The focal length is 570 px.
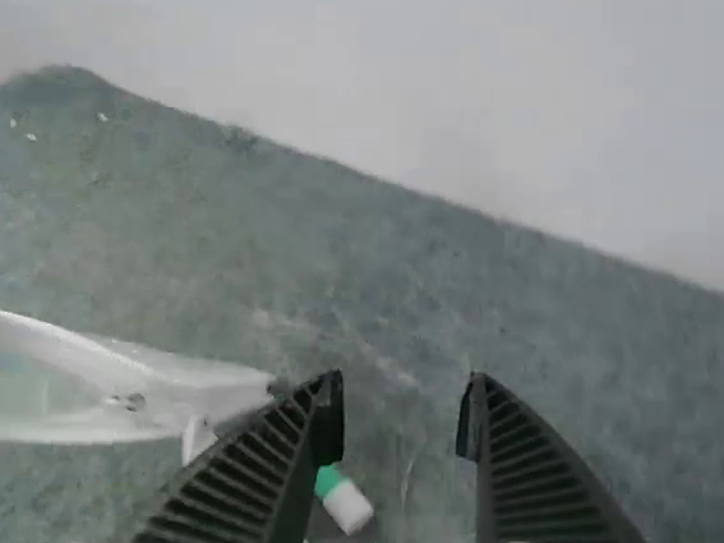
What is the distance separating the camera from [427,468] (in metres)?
0.348

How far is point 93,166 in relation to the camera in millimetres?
552

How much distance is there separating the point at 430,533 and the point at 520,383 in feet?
0.379

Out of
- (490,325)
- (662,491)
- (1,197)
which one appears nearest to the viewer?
(662,491)

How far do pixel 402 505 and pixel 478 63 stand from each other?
0.316 m

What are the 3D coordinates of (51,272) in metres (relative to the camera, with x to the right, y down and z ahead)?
(-0.240, 0.001, 0.461)

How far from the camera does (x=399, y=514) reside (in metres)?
0.331

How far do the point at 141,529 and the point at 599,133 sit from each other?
0.418 m

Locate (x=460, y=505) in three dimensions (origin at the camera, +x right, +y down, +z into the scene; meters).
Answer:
(0.057, 0.136, 0.333)

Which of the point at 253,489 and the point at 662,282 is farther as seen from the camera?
the point at 662,282

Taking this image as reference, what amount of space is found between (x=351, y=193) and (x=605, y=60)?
231mm

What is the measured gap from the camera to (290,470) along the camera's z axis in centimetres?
9.8

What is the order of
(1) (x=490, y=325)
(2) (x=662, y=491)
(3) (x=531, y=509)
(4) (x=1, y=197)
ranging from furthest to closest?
(4) (x=1, y=197), (1) (x=490, y=325), (2) (x=662, y=491), (3) (x=531, y=509)

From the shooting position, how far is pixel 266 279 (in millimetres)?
451

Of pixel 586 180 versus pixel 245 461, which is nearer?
pixel 245 461

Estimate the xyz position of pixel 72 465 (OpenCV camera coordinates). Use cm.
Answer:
(-17.5, 11.7, 35.8)

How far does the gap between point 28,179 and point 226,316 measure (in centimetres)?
25.8

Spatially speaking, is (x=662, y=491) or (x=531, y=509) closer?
(x=531, y=509)

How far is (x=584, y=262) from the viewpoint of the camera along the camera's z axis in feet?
1.501

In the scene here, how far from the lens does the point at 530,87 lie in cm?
42.4

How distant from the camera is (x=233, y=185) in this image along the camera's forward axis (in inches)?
20.71

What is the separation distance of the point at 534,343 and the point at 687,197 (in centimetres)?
15.9

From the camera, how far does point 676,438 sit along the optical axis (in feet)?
1.160
